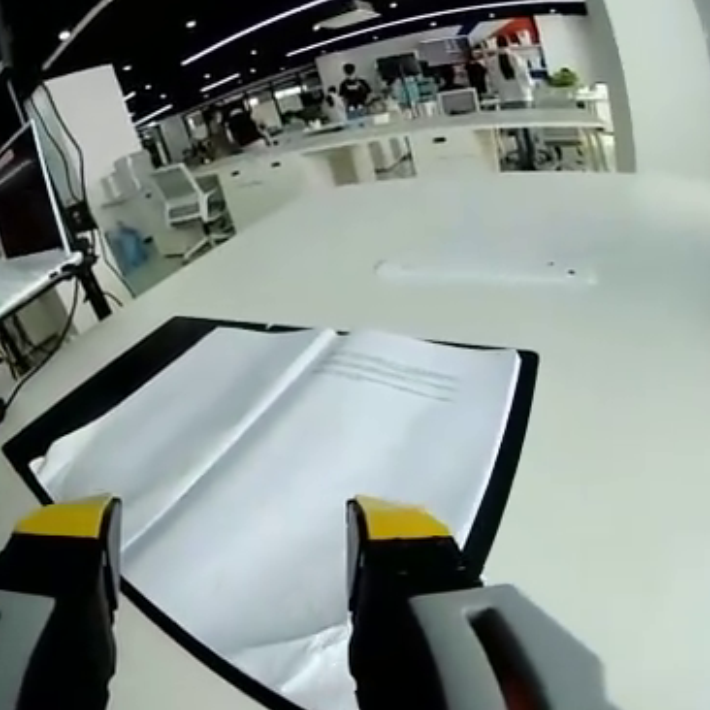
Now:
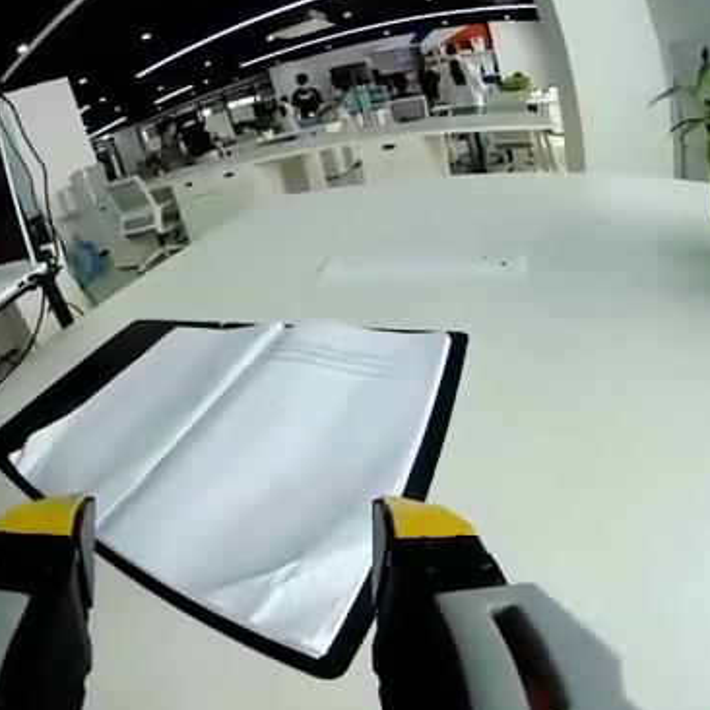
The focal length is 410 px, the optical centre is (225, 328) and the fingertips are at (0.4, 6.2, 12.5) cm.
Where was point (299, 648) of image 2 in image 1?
out of view
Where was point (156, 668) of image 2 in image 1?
out of view
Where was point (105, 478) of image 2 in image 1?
[133, 497]
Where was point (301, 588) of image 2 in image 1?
[340, 656]
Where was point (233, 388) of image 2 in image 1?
[280, 403]
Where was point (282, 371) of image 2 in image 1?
[335, 386]
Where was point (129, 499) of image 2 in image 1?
[157, 526]
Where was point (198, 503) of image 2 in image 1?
[236, 539]
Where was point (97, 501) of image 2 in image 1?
[125, 510]
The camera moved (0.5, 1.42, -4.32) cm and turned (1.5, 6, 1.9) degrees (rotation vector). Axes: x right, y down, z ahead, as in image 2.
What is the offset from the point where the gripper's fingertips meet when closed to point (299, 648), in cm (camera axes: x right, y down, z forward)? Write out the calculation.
Same point in image 1: out of view, so can't triangulate
Estimated depth ≈ 15.9 cm
Right of the camera ≈ 3.8 cm
Down from the camera ≈ 16.3 cm
Offset = (right, down, depth) − fingertips = (3.8, 16.3, 15.9) − (0.4, 6.2, 12.5) = (3.4, 10.1, 3.4) cm
If I closed now, would that point be between the fingertips? no
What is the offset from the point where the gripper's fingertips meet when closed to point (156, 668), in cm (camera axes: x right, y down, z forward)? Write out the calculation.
Same point in image 1: out of view, so can't triangulate
Estimated depth ≈ 16.8 cm
Right of the camera ≈ -3.9 cm
Down from the camera ≈ 19.0 cm
Offset = (right, down, depth) − fingertips = (-3.9, 19.0, 16.8) − (0.4, 6.2, 12.5) = (-4.3, 12.8, 4.3) cm
If I closed now, would that point be between the fingertips? no
